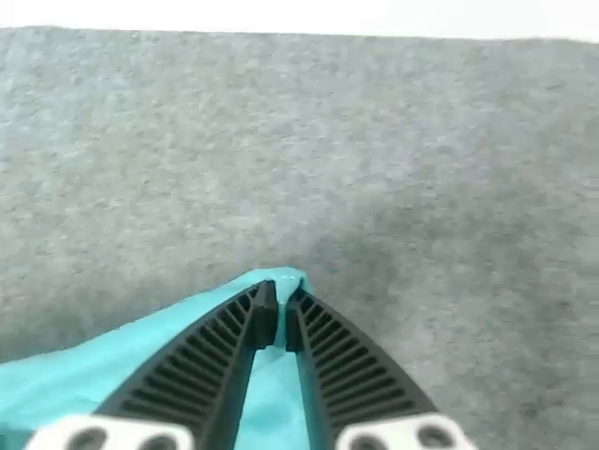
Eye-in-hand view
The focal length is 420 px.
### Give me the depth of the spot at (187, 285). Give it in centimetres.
29

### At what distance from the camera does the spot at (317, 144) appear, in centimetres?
31

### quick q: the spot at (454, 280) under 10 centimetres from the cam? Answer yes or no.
no

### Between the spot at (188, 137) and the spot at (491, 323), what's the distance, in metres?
0.25

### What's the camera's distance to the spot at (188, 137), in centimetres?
33

